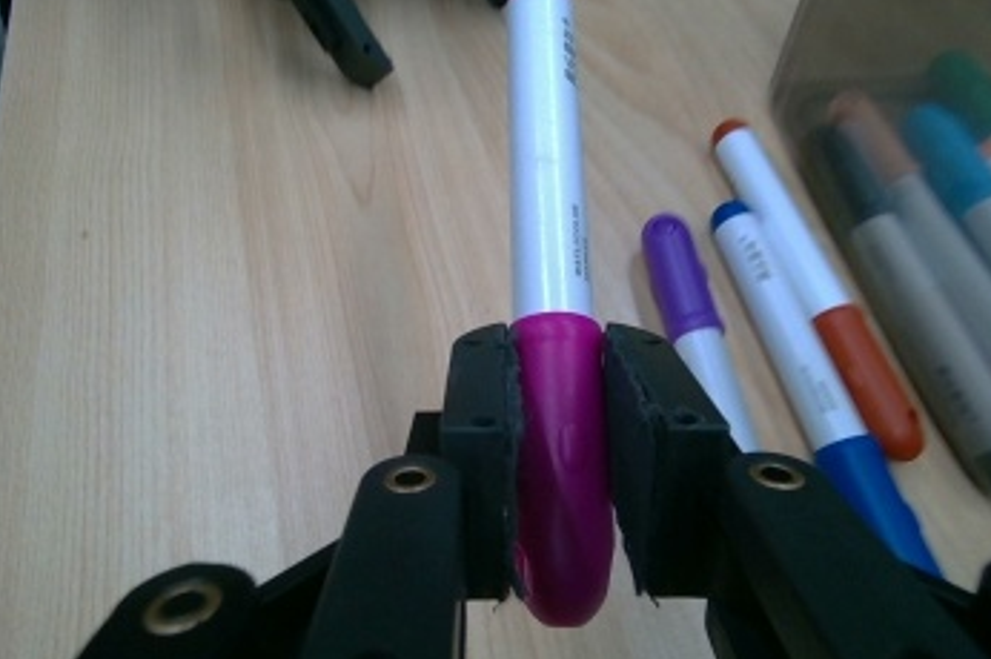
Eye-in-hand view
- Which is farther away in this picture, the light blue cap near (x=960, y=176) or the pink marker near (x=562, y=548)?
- the light blue cap
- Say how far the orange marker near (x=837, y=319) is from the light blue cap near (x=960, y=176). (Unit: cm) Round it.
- about 5cm
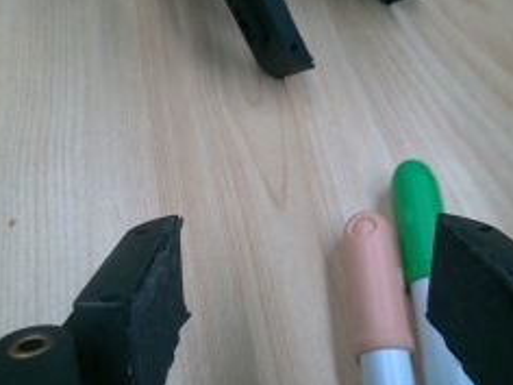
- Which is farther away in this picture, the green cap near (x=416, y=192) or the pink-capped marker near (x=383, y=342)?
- the green cap
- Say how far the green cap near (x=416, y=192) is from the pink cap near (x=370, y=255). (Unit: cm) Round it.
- about 3cm
